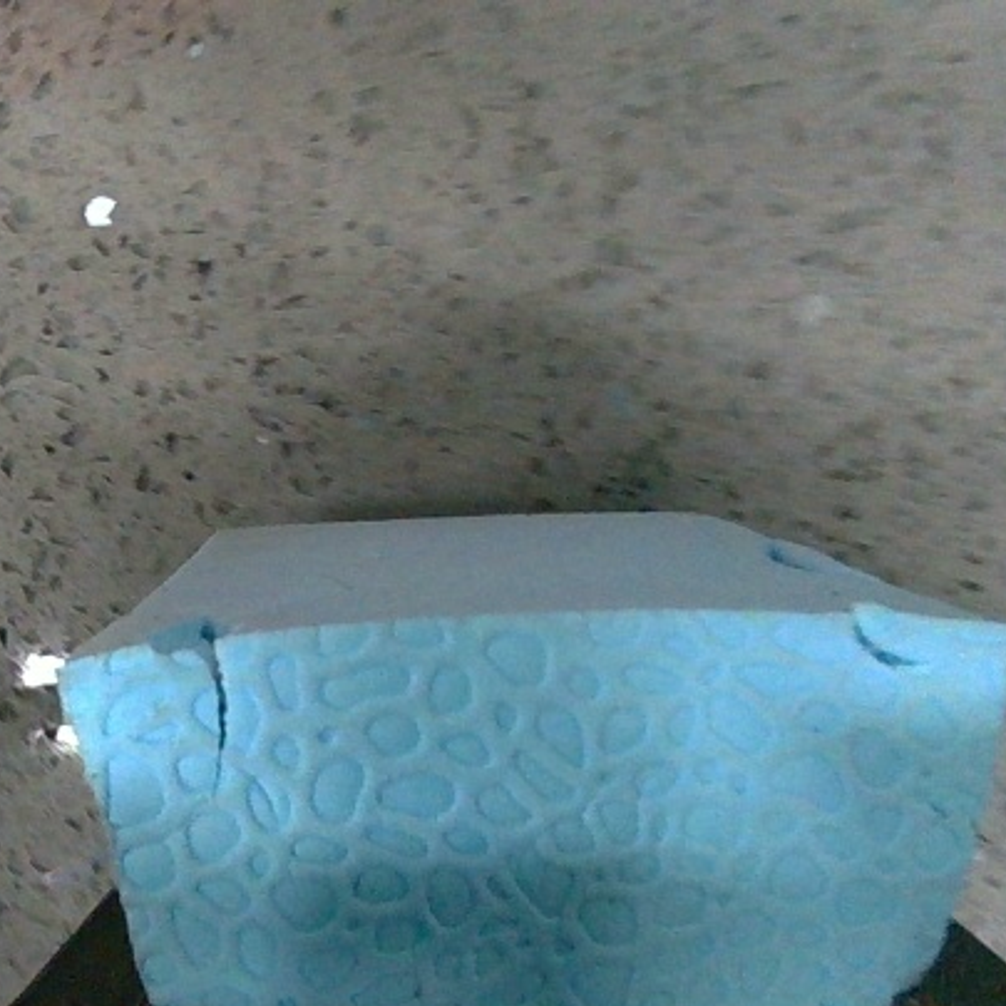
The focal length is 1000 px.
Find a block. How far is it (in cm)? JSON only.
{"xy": [542, 843], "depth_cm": 6.2}
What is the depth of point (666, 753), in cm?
6.2
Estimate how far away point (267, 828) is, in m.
0.062
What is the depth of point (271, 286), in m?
0.124
